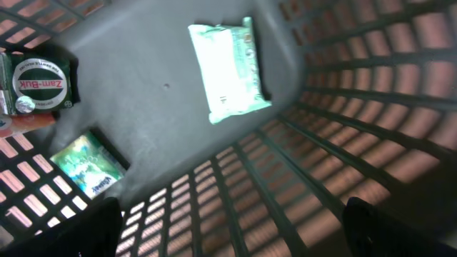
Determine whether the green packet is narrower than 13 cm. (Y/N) Y
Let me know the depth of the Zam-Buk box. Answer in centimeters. 25.5
